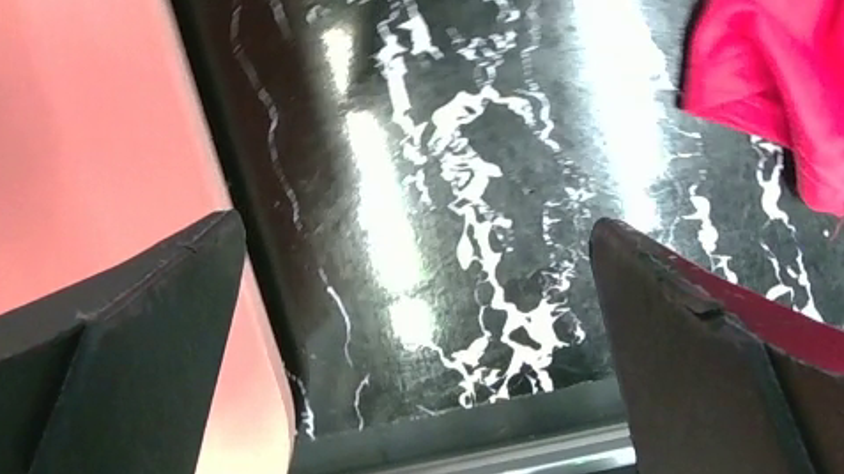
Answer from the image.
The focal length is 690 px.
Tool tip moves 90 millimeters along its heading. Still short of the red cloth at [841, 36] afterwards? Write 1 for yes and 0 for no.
1
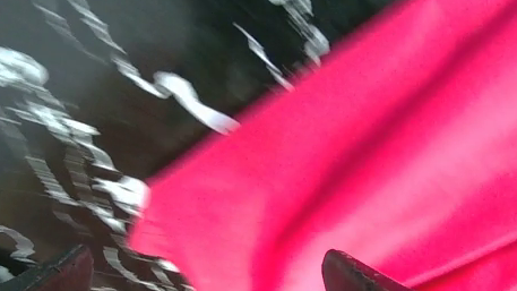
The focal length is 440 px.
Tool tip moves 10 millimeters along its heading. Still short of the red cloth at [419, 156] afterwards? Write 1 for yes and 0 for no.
1
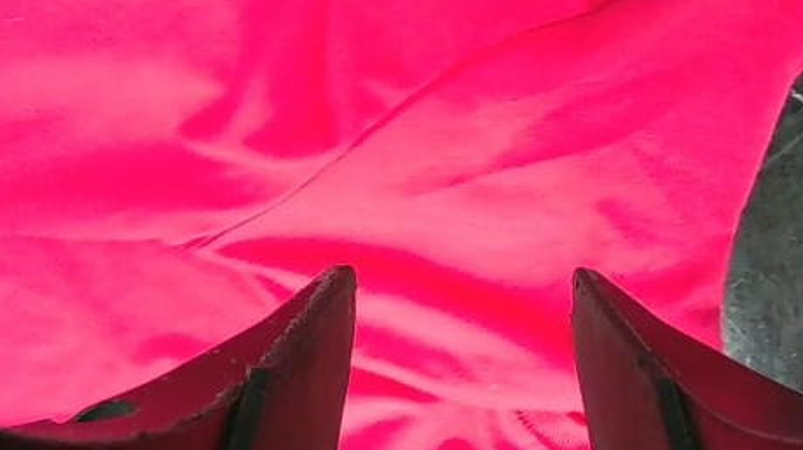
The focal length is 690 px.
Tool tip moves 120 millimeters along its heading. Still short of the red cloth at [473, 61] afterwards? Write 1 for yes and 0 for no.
0
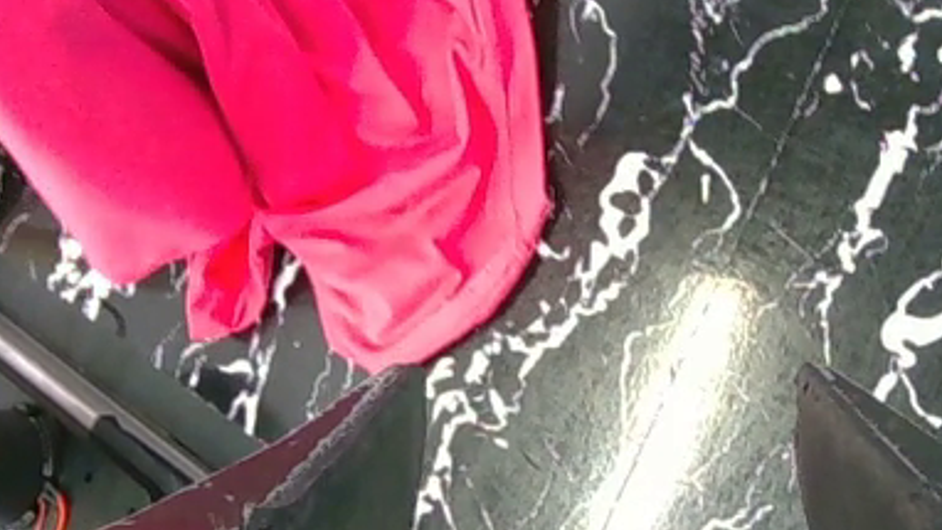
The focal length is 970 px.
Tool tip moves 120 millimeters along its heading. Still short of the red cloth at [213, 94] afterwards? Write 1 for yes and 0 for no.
1
